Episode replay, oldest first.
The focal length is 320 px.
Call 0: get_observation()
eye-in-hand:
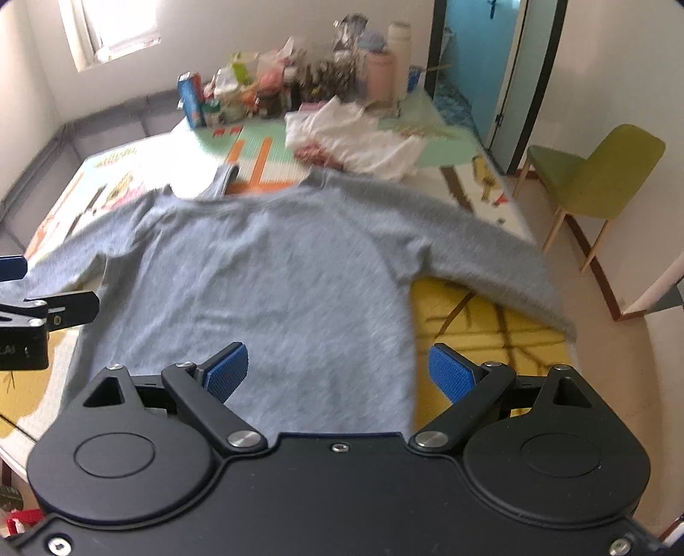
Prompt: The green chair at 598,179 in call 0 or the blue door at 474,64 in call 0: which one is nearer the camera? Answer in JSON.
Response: {"answer": "green chair"}

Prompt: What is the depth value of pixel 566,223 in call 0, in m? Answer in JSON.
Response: {"answer_m": 1.75}

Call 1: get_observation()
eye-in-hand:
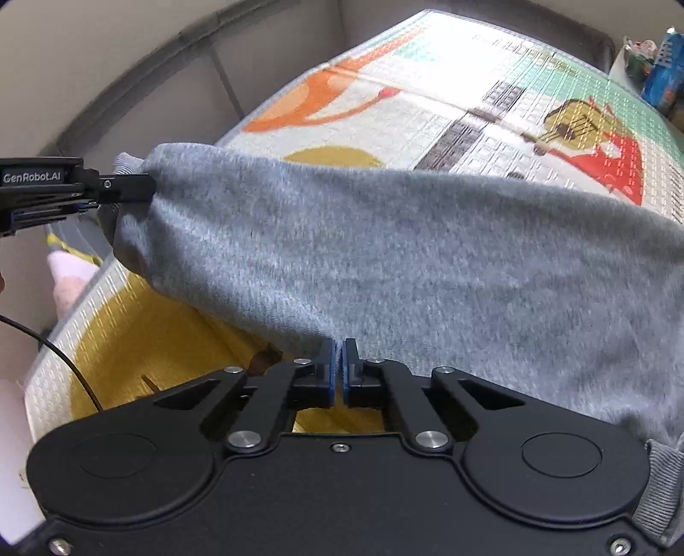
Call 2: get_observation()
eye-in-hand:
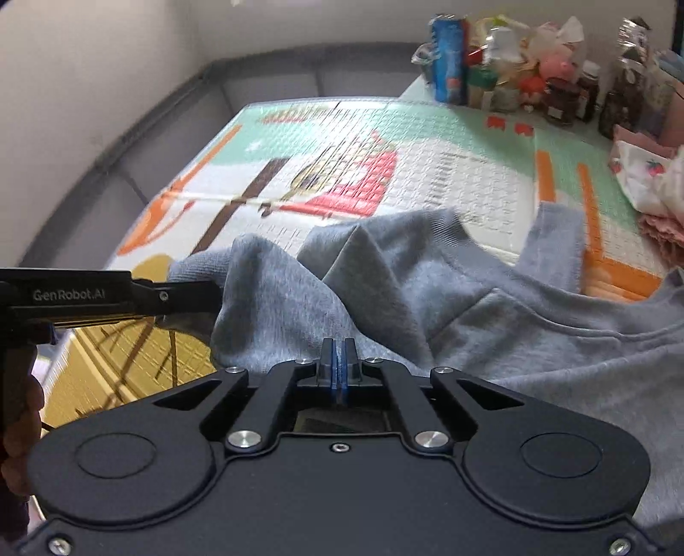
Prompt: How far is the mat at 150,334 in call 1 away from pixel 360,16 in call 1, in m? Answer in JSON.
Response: {"answer_m": 1.69}

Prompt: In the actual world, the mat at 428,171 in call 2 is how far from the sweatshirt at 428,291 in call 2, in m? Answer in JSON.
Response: {"answer_m": 0.21}

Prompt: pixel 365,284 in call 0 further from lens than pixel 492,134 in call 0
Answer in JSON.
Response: {"answer": false}

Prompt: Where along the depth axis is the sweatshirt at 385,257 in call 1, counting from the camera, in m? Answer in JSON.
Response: {"answer_m": 0.20}

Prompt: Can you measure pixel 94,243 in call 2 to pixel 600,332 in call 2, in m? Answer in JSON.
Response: {"answer_m": 1.56}

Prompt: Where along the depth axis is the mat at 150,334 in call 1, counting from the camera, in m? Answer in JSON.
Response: {"answer_m": 0.23}

